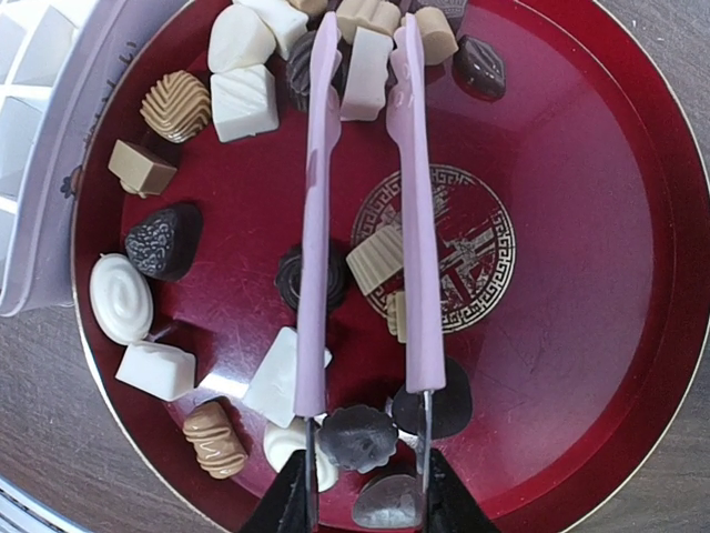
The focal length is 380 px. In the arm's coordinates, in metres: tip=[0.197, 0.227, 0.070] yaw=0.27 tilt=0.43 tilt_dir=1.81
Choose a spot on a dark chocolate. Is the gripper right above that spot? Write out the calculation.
Dark chocolate: at (358, 435)
Spot straight below the gripper: (364, 413)
Offset right in the picture ~ -0.003 m
Offset up in the picture ~ -0.010 m
Picture right, in the arm's axes = (cos(yaw), sin(yaw)) = (cos(0.27), sin(0.27)) = (0.964, 0.267)
Picture up, in the arm's axes = (-sin(yaw), cos(yaw)) = (-0.267, 0.964)
Move = offset right * picture right + offset up * picture up = -0.003 * (0.964, 0.267) + (-0.010) * (-0.267, 0.964) = (0.000, -0.010) m
Goal = tip + move = (0.197, 0.227) + (0.000, -0.010) = (0.197, 0.217) m
Length of the move = sqrt(0.000**2 + (-0.010)**2) = 0.010 m
Lined up (within 0.02 m)? 0.010 < 0.02, so yes
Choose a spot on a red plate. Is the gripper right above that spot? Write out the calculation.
Red plate: at (570, 178)
Spot straight below the gripper: (364, 413)
Offset right in the picture ~ 0.099 m
Offset up in the picture ~ 0.094 m
Picture right, in the arm's axes = (cos(yaw), sin(yaw)) = (cos(0.27), sin(0.27)) = (0.964, 0.267)
Picture up, in the arm's axes = (-sin(yaw), cos(yaw)) = (-0.267, 0.964)
Move = offset right * picture right + offset up * picture up = 0.099 * (0.964, 0.267) + 0.094 * (-0.267, 0.964) = (0.070, 0.117) m
Goal = tip + move = (0.197, 0.227) + (0.070, 0.117) = (0.267, 0.344) m
Length of the move = sqrt(0.070**2 + 0.117**2) = 0.136 m
Lined up (within 0.02 m)? 0.136 >= 0.02, so no
